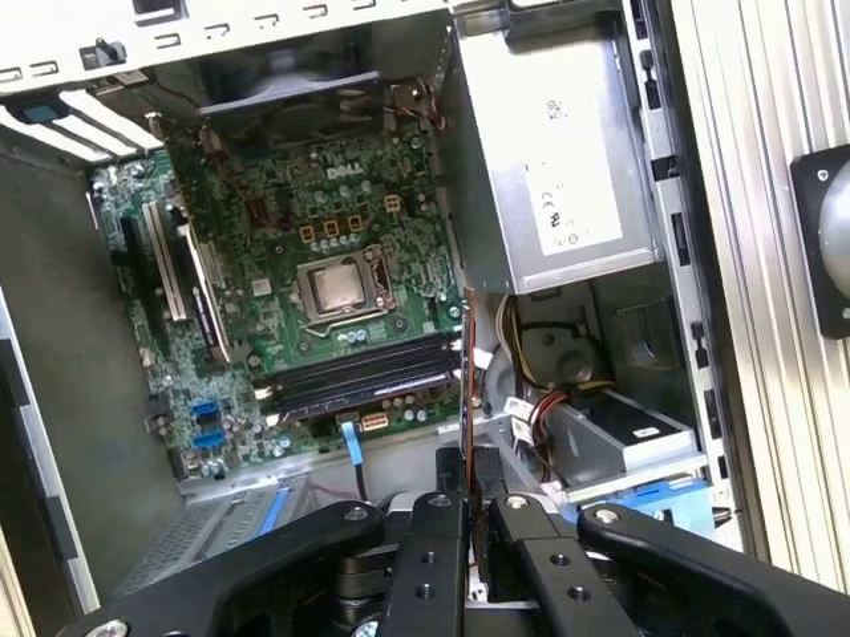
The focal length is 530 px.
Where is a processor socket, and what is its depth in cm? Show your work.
Location: (343, 288)
Edges: (300, 300), (389, 276)
Size in the image = √((389 - 300)² + (300 - 276)²) = 92 px
Actual size ≈ 6.9 cm
Distance from the camera = focal length × actual size / size in the image = 530 × 6.9 / 92 = 39.8 cm
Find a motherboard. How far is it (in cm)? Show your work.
Location: (287, 284)
Edges: (130, 319), (449, 242)
Size in the image = √((449 - 130)² + (319 - 242)²) = 328 px
Actual size ≈ 24.5 cm
Distance from the camera = focal length × actual size / size in the image = 530 × 24.5 / 328 = 39.6 cm
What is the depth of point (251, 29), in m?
0.231
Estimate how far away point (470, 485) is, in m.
0.149
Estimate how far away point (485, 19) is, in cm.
25.2
